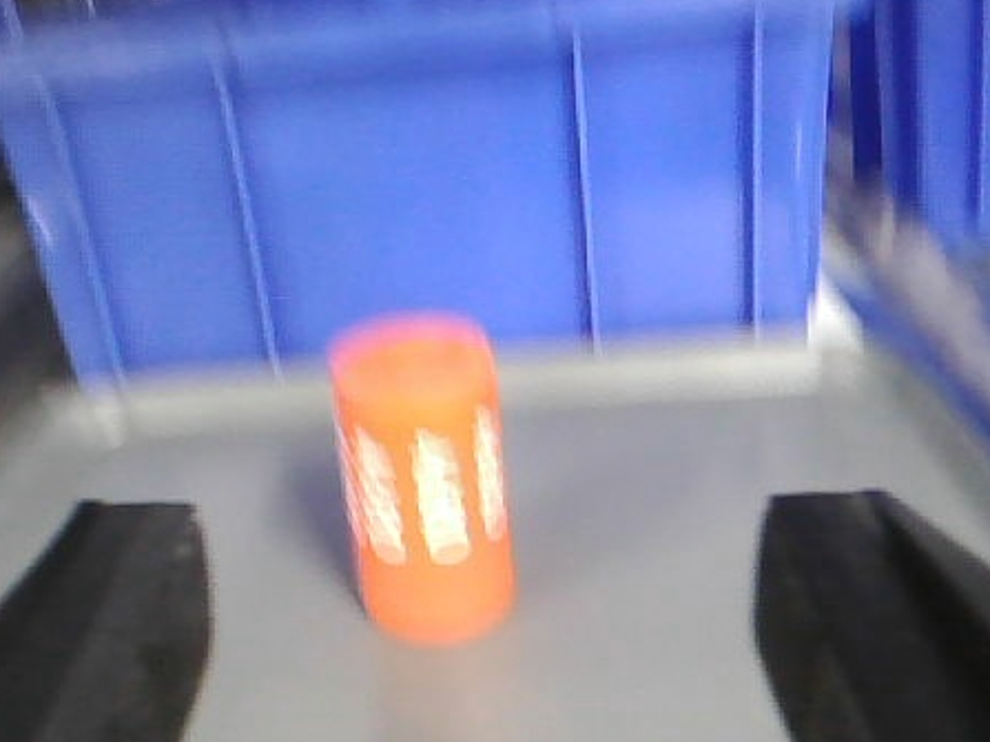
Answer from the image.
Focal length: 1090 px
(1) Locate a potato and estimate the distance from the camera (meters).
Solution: can't see any potato
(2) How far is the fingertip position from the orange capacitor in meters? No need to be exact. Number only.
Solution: 0.17
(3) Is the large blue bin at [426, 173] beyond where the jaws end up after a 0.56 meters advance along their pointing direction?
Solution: nope
